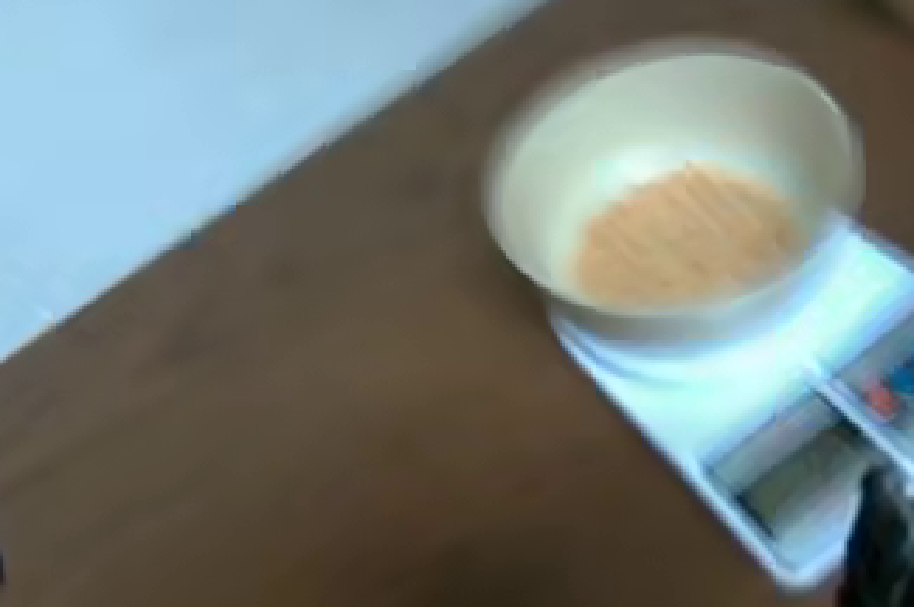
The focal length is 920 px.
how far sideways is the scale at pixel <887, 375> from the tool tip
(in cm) Right 21.0 cm.
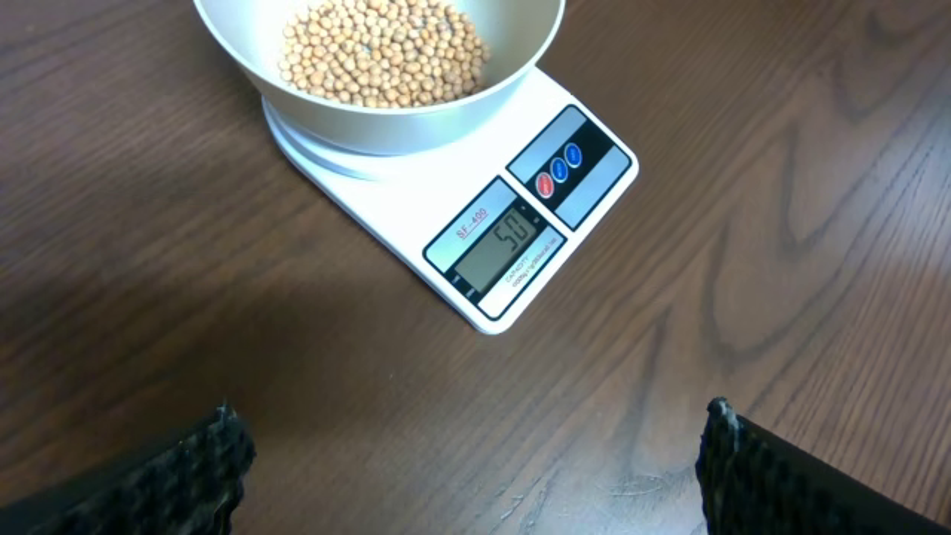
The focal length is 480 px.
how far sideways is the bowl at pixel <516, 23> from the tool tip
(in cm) Right 2.0 cm.
